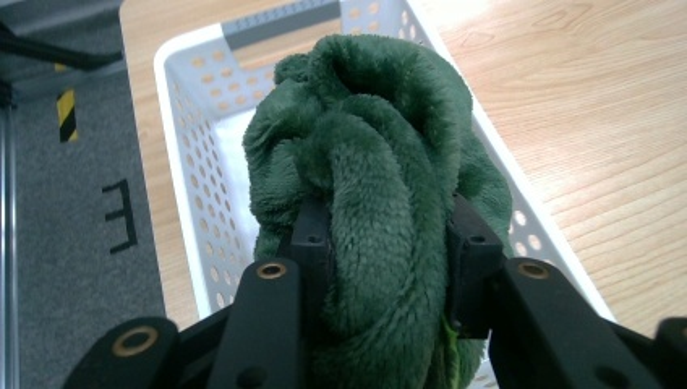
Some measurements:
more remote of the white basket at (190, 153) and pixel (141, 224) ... pixel (141, 224)
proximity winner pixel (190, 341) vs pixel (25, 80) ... pixel (190, 341)
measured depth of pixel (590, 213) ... 24.6 cm
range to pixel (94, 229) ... 89.8 cm
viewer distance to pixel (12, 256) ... 88.8 cm
